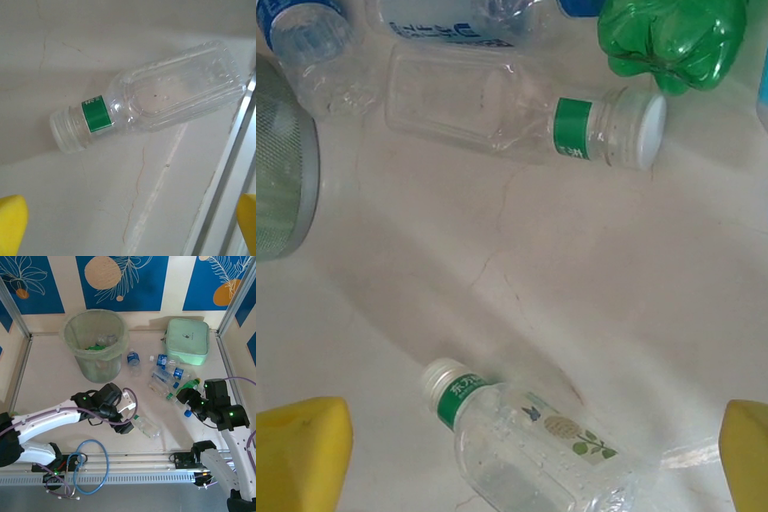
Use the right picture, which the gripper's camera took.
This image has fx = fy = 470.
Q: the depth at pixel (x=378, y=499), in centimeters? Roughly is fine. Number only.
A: 45
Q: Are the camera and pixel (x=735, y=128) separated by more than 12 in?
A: Nope.
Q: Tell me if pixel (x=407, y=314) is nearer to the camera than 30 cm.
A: Nope.
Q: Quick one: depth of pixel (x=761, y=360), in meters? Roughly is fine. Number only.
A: 0.23
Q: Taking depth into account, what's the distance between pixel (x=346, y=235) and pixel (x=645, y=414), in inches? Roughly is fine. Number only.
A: 12
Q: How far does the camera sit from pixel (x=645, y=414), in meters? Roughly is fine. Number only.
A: 0.28
